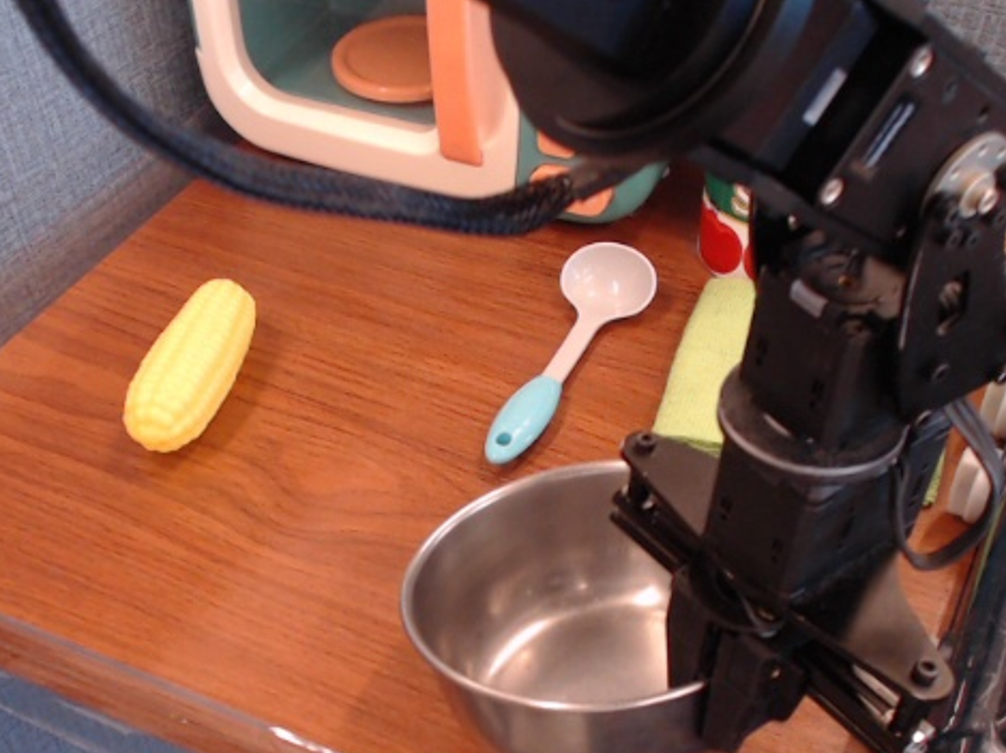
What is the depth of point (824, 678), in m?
0.307
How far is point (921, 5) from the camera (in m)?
0.189
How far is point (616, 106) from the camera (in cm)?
17.0
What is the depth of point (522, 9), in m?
0.150
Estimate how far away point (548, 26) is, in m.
0.154
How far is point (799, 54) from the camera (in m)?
0.188
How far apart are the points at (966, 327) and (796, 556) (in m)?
0.065
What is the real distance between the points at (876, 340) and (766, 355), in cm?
2.7
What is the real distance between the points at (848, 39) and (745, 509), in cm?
12.3
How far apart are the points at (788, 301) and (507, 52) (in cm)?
9.7
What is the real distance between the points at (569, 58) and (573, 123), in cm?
0.9
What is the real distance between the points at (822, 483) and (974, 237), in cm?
6.0
